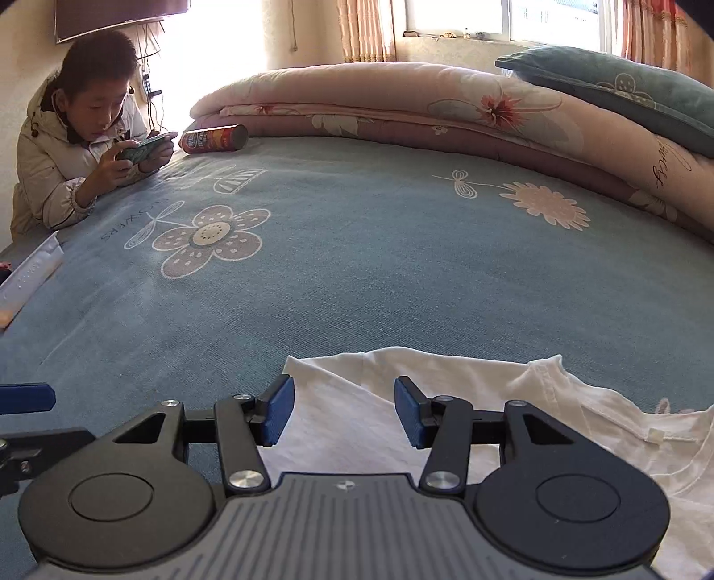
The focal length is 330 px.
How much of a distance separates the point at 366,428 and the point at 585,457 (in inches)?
5.61

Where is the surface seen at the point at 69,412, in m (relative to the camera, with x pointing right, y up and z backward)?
(-0.231, -0.089, -0.196)

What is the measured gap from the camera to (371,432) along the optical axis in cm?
18.3

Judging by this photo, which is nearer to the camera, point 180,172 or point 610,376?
point 610,376

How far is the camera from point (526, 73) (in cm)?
50.3

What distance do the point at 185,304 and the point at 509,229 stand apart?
36.3 centimetres

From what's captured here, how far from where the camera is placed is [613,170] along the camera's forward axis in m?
0.412

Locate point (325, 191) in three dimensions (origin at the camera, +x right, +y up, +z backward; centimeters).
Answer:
(-2.8, 16.5, -46.0)

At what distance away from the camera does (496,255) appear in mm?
315

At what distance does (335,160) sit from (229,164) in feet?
0.751

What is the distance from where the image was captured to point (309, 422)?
0.623 feet

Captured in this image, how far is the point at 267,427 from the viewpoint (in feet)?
0.314

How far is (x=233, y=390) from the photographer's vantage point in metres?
0.213

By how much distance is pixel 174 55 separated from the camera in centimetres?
115.1

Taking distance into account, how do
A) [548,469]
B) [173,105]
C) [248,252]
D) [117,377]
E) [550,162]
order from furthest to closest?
[173,105] > [550,162] > [248,252] > [117,377] > [548,469]

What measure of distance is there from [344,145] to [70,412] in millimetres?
685

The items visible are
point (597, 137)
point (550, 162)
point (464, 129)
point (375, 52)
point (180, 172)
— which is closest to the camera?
point (597, 137)

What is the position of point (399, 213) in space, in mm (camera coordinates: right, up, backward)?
(65, 113, -391)

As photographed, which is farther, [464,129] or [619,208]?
[464,129]

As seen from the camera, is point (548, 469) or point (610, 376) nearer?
point (548, 469)

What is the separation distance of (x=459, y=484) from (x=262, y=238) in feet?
1.162

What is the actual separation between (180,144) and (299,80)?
0.386 metres

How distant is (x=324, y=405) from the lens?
19.8 centimetres
